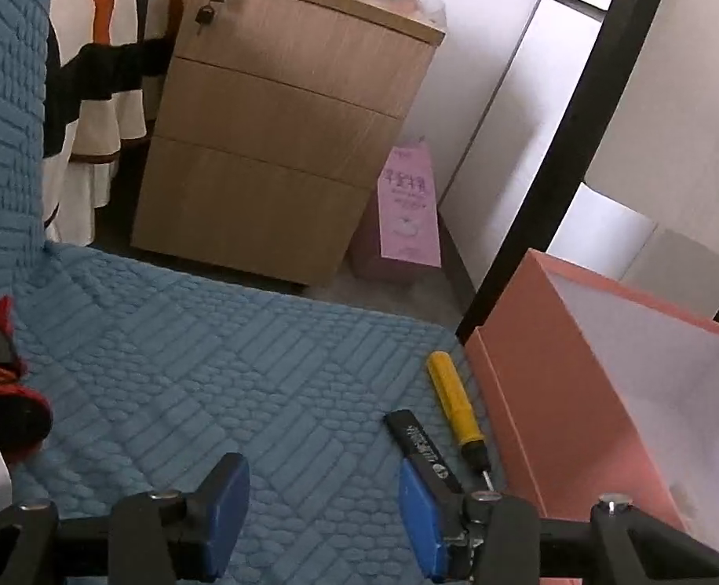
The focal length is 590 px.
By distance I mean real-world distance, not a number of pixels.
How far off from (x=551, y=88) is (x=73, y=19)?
3.300 feet

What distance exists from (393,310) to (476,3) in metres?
0.768

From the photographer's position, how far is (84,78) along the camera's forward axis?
588 millimetres

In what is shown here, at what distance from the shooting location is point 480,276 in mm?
1334

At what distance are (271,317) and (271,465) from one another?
0.467 ft

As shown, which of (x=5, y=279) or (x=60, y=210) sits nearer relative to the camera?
(x=5, y=279)

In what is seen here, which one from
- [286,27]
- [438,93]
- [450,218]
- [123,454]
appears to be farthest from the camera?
[450,218]

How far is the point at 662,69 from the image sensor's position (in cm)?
41.9

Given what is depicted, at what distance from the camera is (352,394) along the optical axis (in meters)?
0.424

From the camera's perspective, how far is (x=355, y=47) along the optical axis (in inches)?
35.04

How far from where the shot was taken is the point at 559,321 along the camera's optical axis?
408mm

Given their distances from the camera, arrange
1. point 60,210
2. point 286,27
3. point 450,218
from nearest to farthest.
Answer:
point 60,210 < point 286,27 < point 450,218

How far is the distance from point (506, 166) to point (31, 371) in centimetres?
118.8

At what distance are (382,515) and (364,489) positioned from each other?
0.069 ft

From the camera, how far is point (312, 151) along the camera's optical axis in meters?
0.998

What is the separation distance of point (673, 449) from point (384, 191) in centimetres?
91.1

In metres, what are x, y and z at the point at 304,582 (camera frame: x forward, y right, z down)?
(0.290, -0.028, 0.157)

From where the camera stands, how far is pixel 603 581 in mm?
75

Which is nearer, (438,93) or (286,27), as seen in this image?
(286,27)

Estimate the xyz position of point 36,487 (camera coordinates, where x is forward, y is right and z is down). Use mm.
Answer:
(273, -177, 105)

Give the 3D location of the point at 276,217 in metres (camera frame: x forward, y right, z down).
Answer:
(1.071, -0.152, -0.140)

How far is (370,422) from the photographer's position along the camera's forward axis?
0.408m

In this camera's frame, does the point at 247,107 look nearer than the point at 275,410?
No
